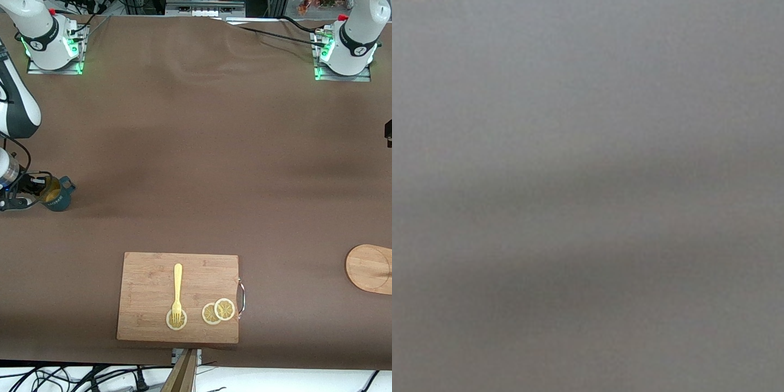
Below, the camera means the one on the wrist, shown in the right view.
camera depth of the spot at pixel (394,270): 56.5 centimetres
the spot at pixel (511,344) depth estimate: 58.3 centimetres
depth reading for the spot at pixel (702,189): 55.7 centimetres
